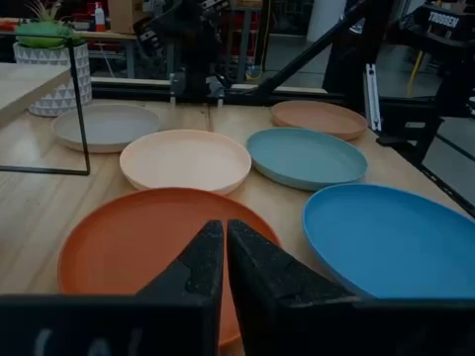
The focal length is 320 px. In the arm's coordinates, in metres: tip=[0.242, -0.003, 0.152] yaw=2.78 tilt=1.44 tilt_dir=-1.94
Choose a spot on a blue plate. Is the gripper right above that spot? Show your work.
Blue plate: pixel (401, 248)
Where the gripper would land: below the picture
Offset right in the picture: about 0.209 m
Offset up in the picture: about 0.179 m
Picture right, in the arm's axes = (cos(yaw), sin(yaw)) = (cos(2.78), sin(2.78)) = (-0.935, 0.354)
Picture up, in the arm's axes = (-sin(yaw), cos(yaw)) = (-0.354, -0.935)
Move = offset right * picture right + offset up * picture up = 0.209 * (-0.935, 0.354) + 0.179 * (-0.354, -0.935) = (-0.259, -0.093) m
Target = tip + move = (0.242, -0.003) + (-0.259, -0.093) = (-0.017, -0.096) m
Distance to move = sqrt((-0.259)^2 + (-0.093)^2) = 0.275 m
Lined up (within 0.02 m)? 0.275 >= 0.02, so no
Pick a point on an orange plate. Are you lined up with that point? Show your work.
Orange plate: pixel (124, 243)
Where the gripper would land: below the picture
Offset right in the picture: about -0.080 m
Offset up in the picture: about 0.166 m
Picture right, in the arm's axes = (cos(yaw), sin(yaw)) = (cos(2.78), sin(2.78)) = (-0.935, 0.354)
Picture up, in the arm's axes = (-sin(yaw), cos(yaw)) = (-0.354, -0.935)
Move = offset right * picture right + offset up * picture up = -0.080 * (-0.935, 0.354) + 0.166 * (-0.354, -0.935) = (0.016, -0.184) m
Target = tip + move = (0.242, -0.003) + (0.016, -0.184) = (0.258, -0.187) m
Distance to move = sqrt(0.016^2 + (-0.184)^2) = 0.185 m
Lined up (within 0.02 m)? 0.185 >= 0.02, so no
